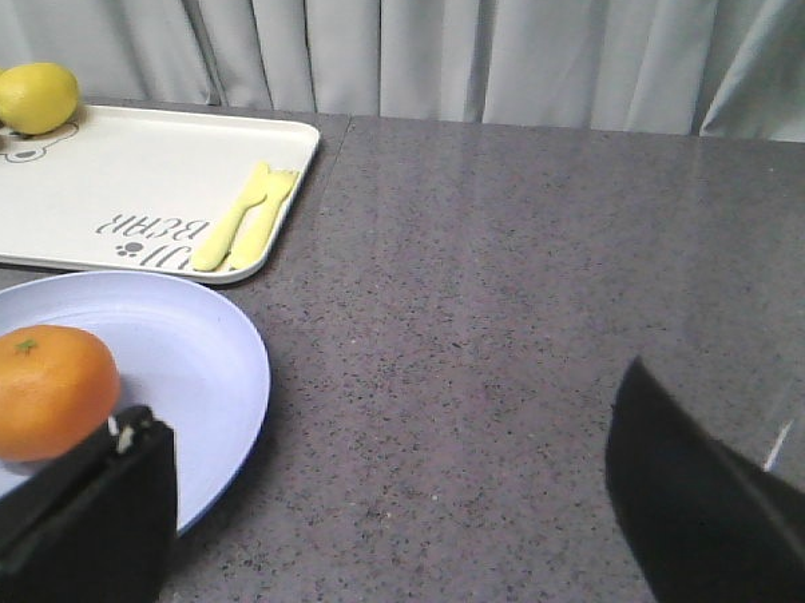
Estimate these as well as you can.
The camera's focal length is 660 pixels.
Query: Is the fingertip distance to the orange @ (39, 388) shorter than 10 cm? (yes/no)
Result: No.
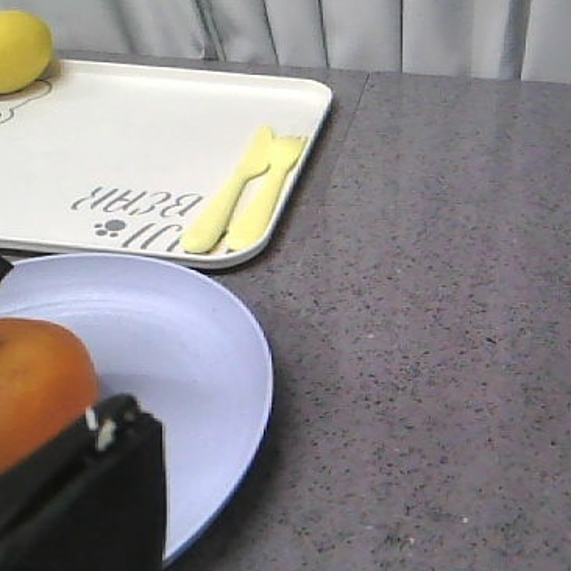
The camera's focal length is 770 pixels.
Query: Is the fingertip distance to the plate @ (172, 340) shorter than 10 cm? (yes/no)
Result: No.
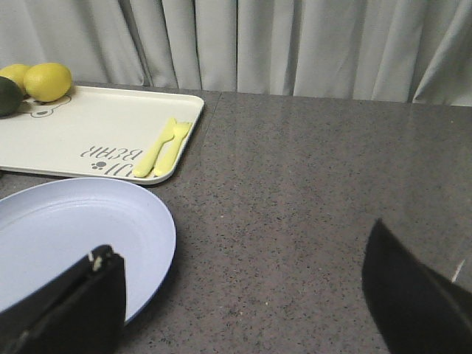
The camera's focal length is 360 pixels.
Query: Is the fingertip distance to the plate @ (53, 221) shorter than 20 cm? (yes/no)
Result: No.
